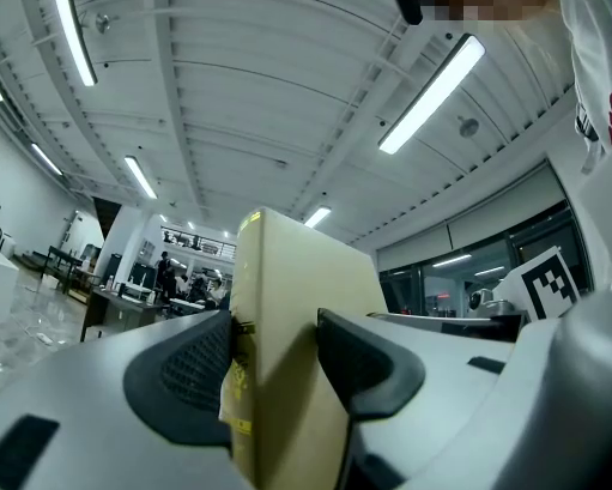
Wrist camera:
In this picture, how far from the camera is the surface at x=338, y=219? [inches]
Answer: approx. 146.6 inches
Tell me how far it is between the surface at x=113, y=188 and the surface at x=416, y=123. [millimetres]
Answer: approx. 5644 millimetres
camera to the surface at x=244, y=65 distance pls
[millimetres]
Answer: approx. 1046 millimetres
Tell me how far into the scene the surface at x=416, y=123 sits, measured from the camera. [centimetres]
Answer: approx. 121.3 centimetres
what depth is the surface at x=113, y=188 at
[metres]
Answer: approx. 2.631 metres
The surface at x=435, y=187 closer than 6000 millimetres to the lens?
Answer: yes
